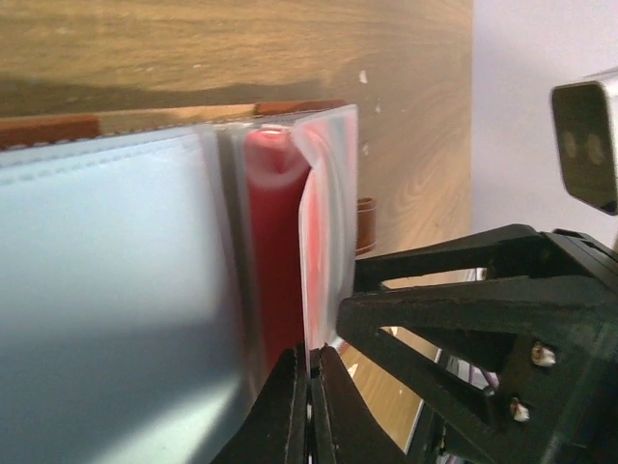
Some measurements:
Q1. So how far away from us is the spot at pixel (95, 212) in this picture in cm? Reply in plain English.
A1. About 6.2 centimetres.

Q2. Quick one: depth of the spot at pixel (427, 427) in cm? Reply in plain English.
A2. The camera is 32.1 centimetres from the spot at pixel (427, 427).

Q3. Between the spot at pixel (107, 217) and the spot at pixel (603, 227), what's the distance in cm? Reply in plain English.
A3. 59.1 centimetres or so.

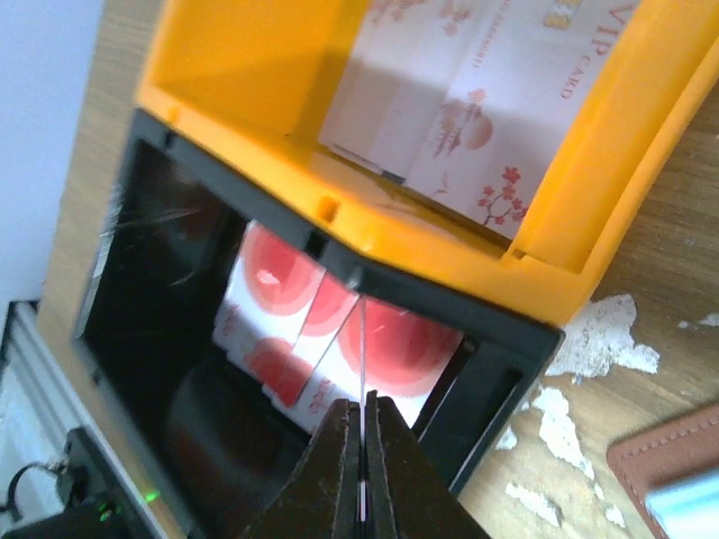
Q4. So how far away from us is the spot at pixel (698, 194) in this picture in cm? Reply in plain English.
A4. About 13.1 centimetres.

Q5. Quick one: depth of the spot at pixel (469, 69) in cm? Reply in plain English.
A5. The camera is 16.4 centimetres from the spot at pixel (469, 69).

Q6. Between the spot at pixel (293, 216) and the spot at pixel (403, 203), what's the distance in cm? Reply in plain English.
A6. 4.5 centimetres or so.

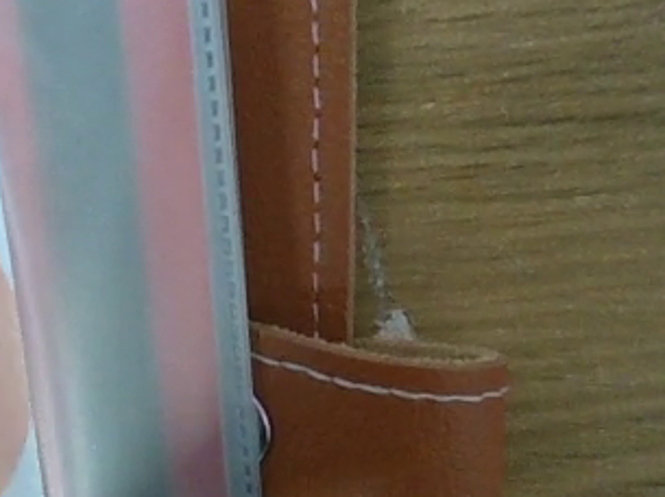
Q7. So how far away from us is the spot at pixel (162, 439) in this picture in cm? Reply in plain English.
A7. About 8.3 centimetres.

Q8. Quick one: depth of the spot at pixel (629, 134) in cm? Reply in plain English.
A8. The camera is 8.4 centimetres from the spot at pixel (629, 134).

Q9. Between the spot at pixel (186, 365) and the spot at pixel (214, 88), what's the distance in cm? Reply in plain English.
A9. 2.6 centimetres or so.

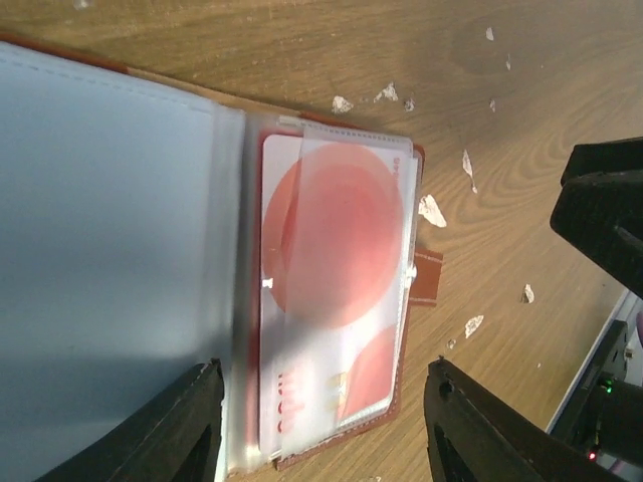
Q10. So how far away from us is the spot at pixel (176, 18) in this picture in cm? Reply in plain English.
A10. About 8.9 centimetres.

Q11. Quick one: depth of the spot at pixel (589, 297) in cm? Reply in plain English.
A11. The camera is 32.8 centimetres from the spot at pixel (589, 297).

Q12. Between the spot at pixel (538, 119) and the spot at pixel (176, 18), what's the distance in cm? Reply in plain English.
A12. 20.9 centimetres or so.

